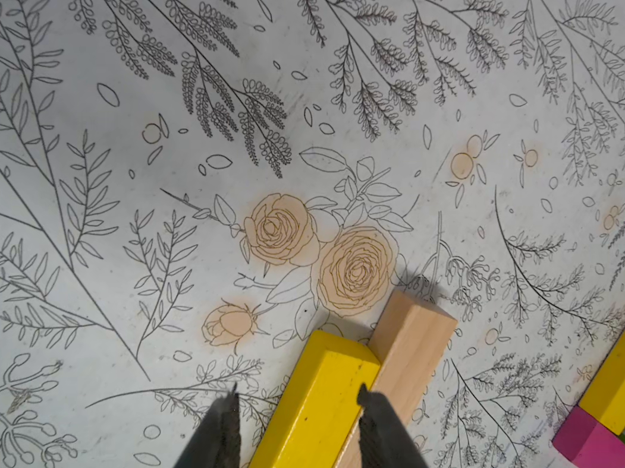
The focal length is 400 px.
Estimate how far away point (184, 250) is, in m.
0.143
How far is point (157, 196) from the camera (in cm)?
13.6
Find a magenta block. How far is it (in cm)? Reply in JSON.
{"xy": [586, 440], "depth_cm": 24.7}
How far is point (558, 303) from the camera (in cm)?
22.8
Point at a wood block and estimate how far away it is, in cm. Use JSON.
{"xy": [411, 337], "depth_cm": 17.3}
